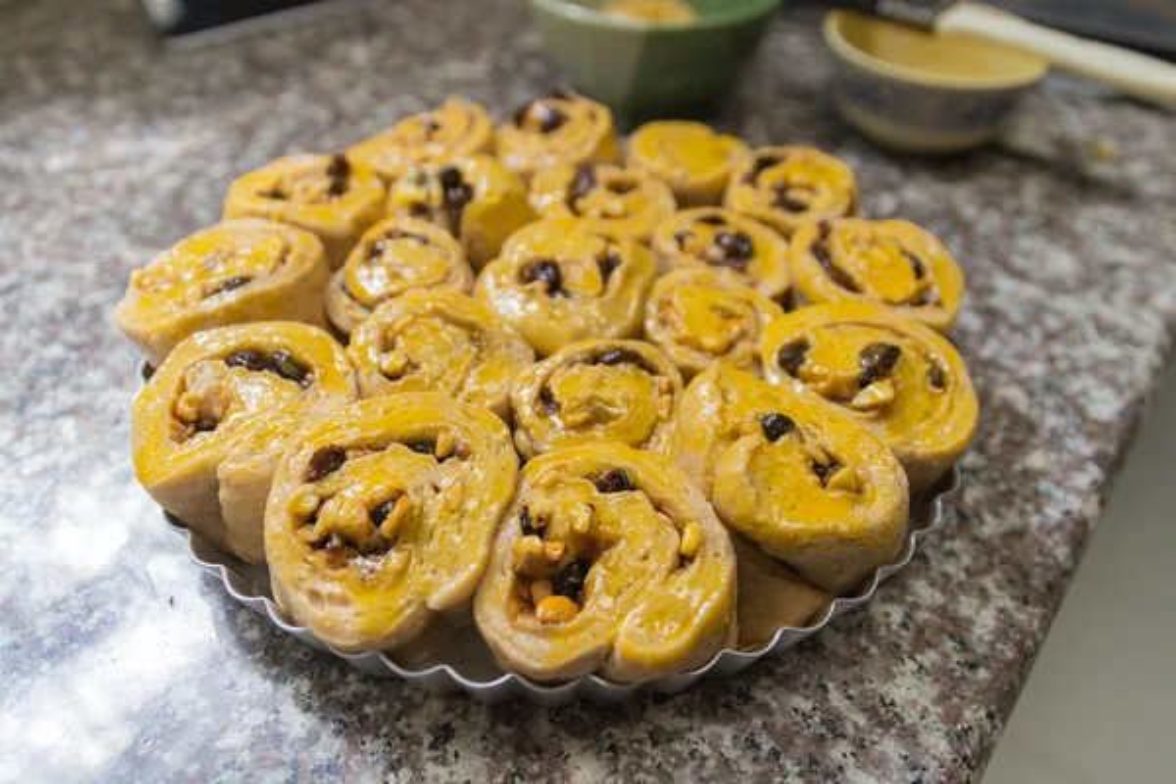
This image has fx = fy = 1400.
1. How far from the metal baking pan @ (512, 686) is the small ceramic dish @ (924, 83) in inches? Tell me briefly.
Estimated: 14.6 inches.
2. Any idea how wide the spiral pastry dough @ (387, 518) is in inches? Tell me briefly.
Just about 2.6 inches.
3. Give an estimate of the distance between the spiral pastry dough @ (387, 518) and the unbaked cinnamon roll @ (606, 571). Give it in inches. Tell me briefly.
Just about 2.5 inches.
